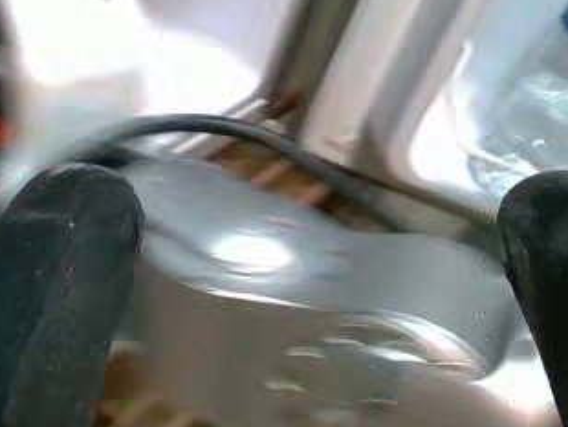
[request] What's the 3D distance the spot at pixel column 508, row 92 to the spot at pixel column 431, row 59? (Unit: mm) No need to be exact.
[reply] 51 mm.
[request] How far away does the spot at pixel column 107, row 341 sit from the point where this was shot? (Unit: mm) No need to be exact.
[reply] 90 mm.
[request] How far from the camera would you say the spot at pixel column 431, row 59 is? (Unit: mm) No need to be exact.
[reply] 375 mm.
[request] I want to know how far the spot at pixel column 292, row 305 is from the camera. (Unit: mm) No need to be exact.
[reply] 161 mm.
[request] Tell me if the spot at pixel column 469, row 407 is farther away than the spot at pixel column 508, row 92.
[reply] No.
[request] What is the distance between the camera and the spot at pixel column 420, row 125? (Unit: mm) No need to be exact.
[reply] 394 mm.
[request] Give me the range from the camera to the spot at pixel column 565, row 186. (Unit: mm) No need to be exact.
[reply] 92 mm.
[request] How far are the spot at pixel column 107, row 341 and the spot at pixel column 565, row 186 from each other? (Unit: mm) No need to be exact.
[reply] 58 mm.
